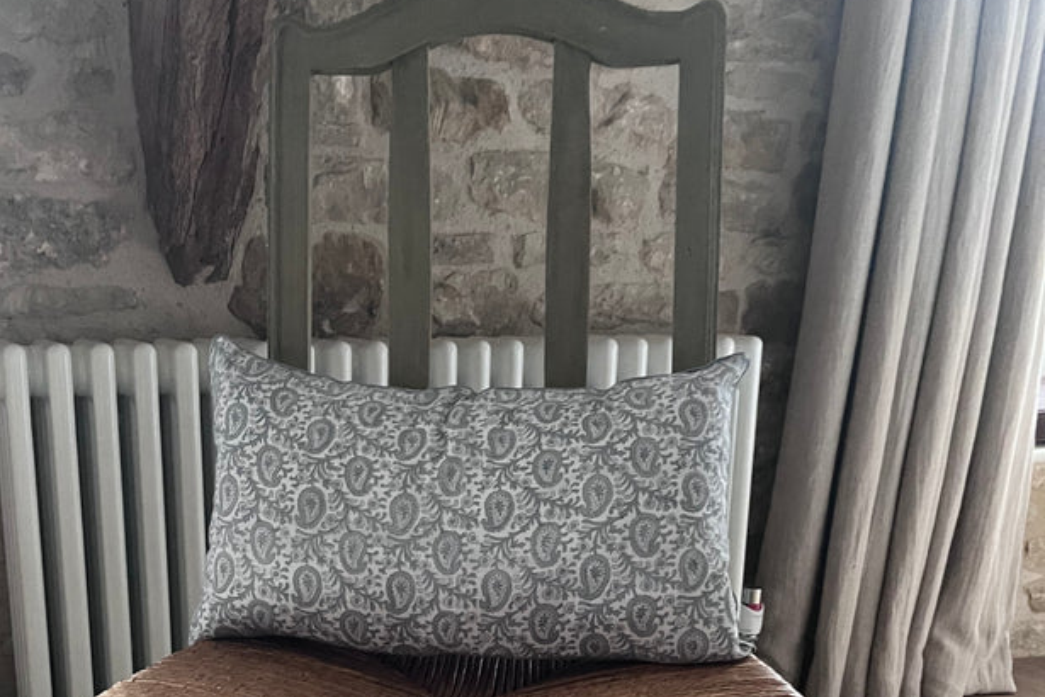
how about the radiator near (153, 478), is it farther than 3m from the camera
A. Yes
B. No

B

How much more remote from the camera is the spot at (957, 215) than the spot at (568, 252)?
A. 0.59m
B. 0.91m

A

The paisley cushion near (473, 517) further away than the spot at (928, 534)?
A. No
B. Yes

A

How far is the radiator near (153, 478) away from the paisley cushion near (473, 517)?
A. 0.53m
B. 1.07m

A

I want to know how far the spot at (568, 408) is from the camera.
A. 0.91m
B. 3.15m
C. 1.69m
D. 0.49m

C

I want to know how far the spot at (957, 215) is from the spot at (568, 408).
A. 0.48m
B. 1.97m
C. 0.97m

C

